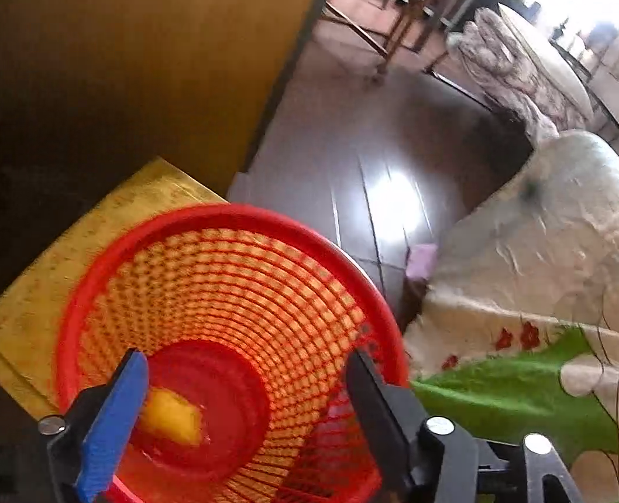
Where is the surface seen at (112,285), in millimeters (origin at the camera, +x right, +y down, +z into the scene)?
(-114, 20, 186)

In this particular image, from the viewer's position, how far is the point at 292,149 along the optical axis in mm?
847

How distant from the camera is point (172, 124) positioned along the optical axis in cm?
47.9

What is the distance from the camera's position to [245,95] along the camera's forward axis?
18.02 inches

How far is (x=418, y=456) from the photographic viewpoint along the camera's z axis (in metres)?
0.069

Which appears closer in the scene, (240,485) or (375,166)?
(240,485)

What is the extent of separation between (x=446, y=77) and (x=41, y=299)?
7.144 ft

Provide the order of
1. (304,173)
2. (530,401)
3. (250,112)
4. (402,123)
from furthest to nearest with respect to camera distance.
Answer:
(402,123), (304,173), (250,112), (530,401)

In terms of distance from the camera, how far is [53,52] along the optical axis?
33.3cm

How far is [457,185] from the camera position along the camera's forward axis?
114.1cm

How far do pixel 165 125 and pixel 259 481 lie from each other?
1.547 feet

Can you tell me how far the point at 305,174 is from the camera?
0.815 metres

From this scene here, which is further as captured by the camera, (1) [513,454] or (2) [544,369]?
(2) [544,369]

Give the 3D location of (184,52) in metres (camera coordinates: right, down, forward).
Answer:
(-0.148, -0.254, 0.387)

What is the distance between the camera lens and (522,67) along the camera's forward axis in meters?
1.172

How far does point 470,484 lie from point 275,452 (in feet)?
0.869

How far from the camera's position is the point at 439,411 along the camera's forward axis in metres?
0.287

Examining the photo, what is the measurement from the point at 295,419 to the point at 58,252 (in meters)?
0.300

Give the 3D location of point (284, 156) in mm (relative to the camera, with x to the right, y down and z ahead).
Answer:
(-54, -222, 819)

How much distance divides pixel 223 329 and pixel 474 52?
1626mm

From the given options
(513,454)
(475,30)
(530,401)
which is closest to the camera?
(513,454)

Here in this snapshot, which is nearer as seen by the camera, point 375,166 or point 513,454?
point 513,454

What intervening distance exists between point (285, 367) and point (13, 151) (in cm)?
57.1
